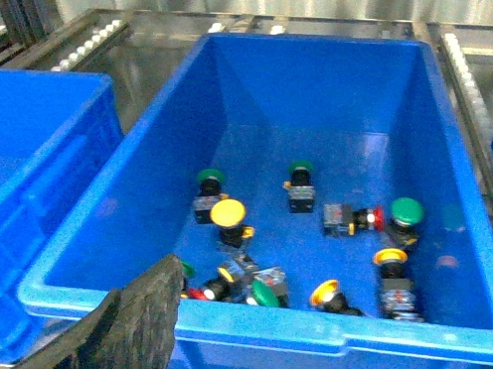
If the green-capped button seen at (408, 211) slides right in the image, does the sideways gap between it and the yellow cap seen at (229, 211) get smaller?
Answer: no
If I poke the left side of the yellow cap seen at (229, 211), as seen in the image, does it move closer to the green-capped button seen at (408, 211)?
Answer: yes
